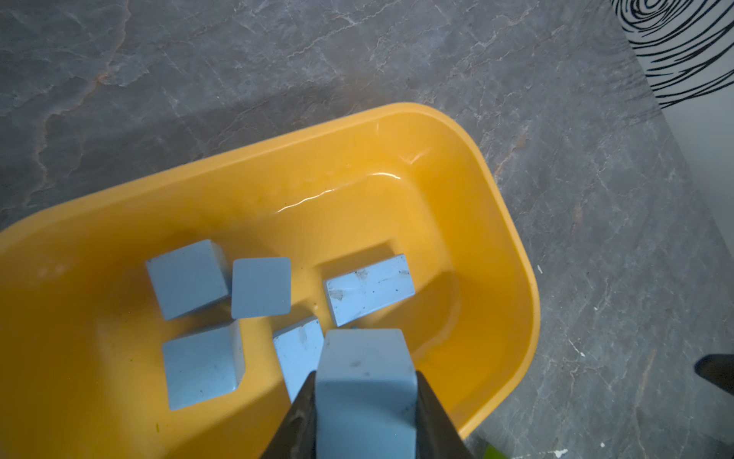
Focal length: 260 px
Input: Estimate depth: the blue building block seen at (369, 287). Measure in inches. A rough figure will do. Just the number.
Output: 7
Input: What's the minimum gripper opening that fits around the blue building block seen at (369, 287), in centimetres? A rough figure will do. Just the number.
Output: 3
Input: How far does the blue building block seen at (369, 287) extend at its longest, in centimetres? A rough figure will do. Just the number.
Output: 6
